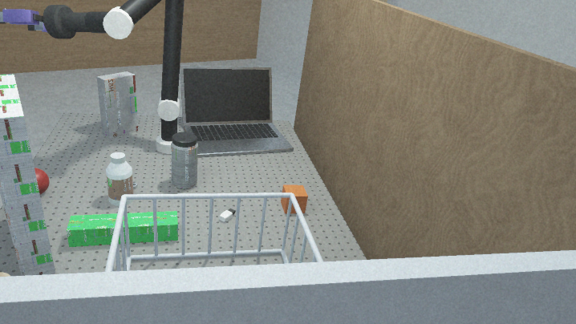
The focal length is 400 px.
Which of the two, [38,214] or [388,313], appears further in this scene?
[38,214]

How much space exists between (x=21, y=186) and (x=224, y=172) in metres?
0.539

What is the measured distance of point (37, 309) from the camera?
21.8 cm

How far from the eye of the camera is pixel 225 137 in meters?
1.244

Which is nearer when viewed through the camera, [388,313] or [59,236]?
[388,313]

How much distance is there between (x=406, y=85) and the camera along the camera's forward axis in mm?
755

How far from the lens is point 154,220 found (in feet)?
2.329

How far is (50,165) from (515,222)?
39.59 inches

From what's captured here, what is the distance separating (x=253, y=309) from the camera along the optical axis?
254 mm

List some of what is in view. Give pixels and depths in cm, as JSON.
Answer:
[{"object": "box", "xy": [118, 103], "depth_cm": 114.3}, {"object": "cube", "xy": [299, 196], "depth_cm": 93.2}, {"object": "bottle", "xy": [119, 179], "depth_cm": 85.6}]

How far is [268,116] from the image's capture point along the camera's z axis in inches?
54.88

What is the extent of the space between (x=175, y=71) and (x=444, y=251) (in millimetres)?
766

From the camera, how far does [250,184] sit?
104.2 cm

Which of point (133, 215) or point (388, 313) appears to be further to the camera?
point (133, 215)

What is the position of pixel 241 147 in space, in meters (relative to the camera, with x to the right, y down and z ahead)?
(-0.138, -0.044, 1.202)

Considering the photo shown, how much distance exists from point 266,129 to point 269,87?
152mm

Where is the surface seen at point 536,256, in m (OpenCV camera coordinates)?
(0.191, 0.073, 0.315)

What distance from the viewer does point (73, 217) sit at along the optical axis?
766mm
